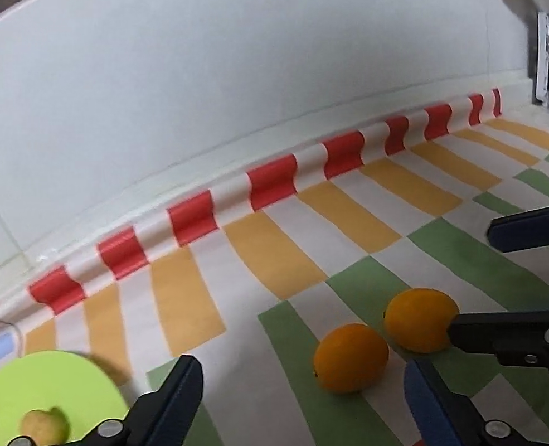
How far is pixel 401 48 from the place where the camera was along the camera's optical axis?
31.7 cm

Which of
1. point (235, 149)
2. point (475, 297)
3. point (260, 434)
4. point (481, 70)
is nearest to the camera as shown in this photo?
point (260, 434)

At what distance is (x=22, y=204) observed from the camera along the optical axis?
0.226m

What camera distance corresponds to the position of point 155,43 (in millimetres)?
226

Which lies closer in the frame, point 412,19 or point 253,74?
point 253,74

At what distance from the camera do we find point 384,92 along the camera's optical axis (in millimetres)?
334

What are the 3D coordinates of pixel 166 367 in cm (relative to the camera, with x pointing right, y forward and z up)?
(-6.6, 18.4, -8.3)

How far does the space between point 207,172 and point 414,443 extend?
0.822 feet

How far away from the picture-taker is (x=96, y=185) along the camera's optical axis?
253mm

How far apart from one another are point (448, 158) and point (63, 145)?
1.150ft

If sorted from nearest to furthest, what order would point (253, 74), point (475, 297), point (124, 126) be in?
point (475, 297), point (124, 126), point (253, 74)

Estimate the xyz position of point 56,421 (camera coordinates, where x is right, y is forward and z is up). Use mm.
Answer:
(-132, 145, -108)

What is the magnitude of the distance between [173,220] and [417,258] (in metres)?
0.184

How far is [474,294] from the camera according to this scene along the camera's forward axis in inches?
6.88

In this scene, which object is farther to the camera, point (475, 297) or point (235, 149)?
point (235, 149)

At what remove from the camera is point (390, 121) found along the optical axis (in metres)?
0.320

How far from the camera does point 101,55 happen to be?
21.1cm

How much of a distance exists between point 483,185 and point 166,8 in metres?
0.300

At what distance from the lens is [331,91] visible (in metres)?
0.309

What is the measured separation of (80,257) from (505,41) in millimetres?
590

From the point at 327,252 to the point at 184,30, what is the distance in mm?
203

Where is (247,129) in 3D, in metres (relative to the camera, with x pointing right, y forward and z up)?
(-0.024, 0.292, 0.082)
